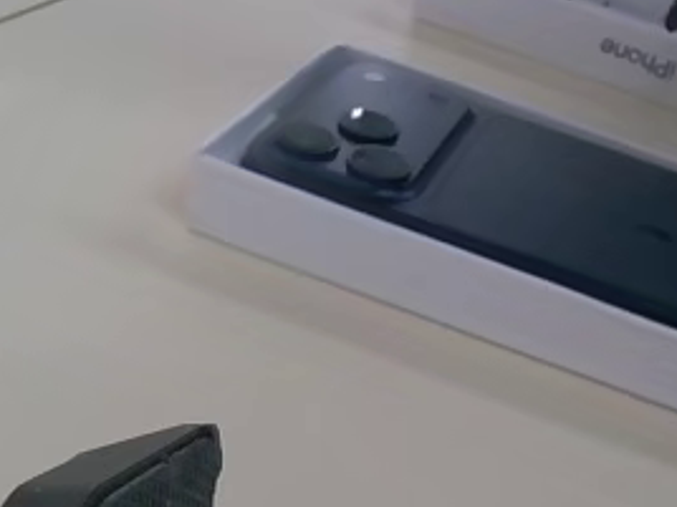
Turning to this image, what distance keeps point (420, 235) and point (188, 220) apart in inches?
2.25

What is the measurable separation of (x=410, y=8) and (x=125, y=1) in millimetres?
114

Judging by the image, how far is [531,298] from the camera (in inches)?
8.60

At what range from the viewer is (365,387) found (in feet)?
0.686

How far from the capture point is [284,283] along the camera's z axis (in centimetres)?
23.5

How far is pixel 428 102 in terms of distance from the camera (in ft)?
0.906

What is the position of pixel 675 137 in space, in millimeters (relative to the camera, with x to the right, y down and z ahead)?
(123, -43, 358)

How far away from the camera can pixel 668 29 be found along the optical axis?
0.371 m

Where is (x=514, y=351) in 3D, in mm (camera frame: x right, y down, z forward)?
(41, 23, 229)

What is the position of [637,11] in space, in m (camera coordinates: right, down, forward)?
(0.129, -0.104, 0.430)

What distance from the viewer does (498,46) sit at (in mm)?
391

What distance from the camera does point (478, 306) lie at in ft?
0.738

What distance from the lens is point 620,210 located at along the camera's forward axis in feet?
0.823

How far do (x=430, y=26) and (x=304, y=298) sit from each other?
0.195m

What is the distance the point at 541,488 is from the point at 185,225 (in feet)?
0.347

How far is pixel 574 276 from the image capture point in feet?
0.734
